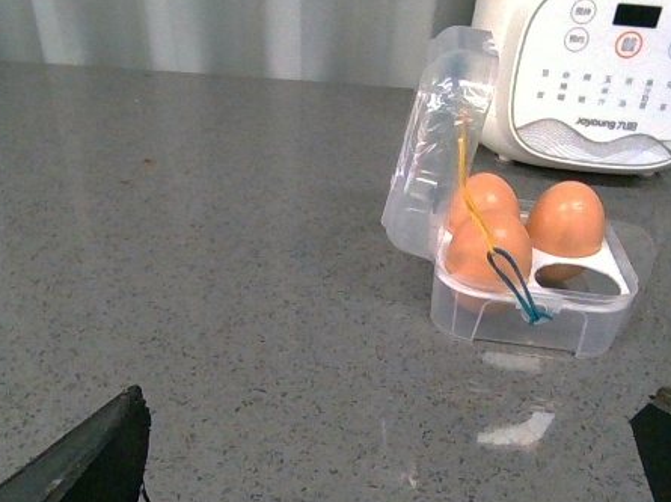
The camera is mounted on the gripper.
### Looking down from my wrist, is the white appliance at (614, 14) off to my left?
No

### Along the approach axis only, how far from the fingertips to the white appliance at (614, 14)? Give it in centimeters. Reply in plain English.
The remaining forward travel before the fingers are even with the white appliance at (614, 14) is 39.6 centimeters.

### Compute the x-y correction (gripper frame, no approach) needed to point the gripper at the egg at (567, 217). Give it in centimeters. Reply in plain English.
Aligning the claw with the egg at (567, 217) in the end effector's frame takes 11.8 centimeters to the right and 6.5 centimeters down.

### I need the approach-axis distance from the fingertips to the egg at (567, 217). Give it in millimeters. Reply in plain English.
Moving straight along its axis, the tool tip reaches the level of the egg at (567, 217) after 227 millimeters.

